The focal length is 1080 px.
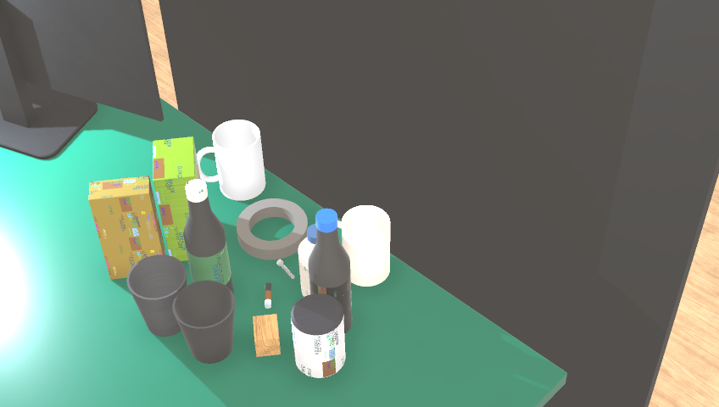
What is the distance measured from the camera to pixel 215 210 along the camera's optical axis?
5.923 feet

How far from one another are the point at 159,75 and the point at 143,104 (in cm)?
153.4

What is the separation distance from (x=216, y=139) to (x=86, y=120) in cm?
31.7

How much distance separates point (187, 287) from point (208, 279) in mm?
59

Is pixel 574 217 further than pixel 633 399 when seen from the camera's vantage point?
No

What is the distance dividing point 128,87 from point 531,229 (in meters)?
0.76

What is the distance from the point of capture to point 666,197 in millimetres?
1681

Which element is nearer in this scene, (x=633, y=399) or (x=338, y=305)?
(x=338, y=305)

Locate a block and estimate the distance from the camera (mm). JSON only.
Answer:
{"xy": [266, 335], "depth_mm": 1569}

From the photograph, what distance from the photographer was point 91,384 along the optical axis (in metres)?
1.56

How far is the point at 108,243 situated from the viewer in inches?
64.71

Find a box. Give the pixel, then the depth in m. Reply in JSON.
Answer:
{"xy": [171, 190], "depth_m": 1.614}

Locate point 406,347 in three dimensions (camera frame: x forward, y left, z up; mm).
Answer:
(1598, -70, -213)

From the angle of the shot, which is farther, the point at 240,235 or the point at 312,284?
the point at 240,235

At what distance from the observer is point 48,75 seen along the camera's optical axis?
186.2cm

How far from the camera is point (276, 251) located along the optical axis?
5.616 feet

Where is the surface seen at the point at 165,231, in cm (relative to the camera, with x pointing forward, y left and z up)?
(167.3, 30.1, -4.3)

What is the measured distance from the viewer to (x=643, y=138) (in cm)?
164.7

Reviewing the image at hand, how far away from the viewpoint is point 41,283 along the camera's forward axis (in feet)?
5.57
